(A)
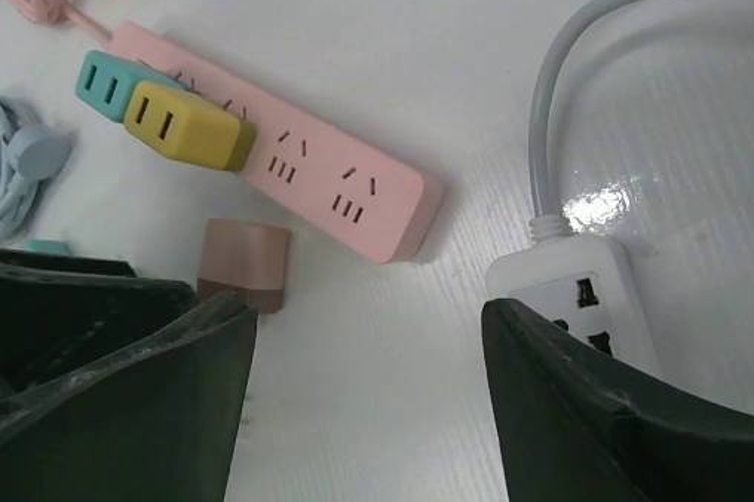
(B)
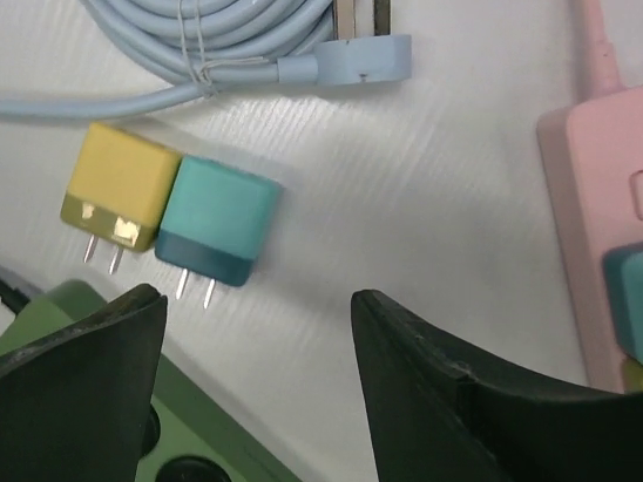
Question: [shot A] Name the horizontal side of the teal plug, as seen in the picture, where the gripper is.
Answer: Right

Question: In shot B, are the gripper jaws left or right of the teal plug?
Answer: Right

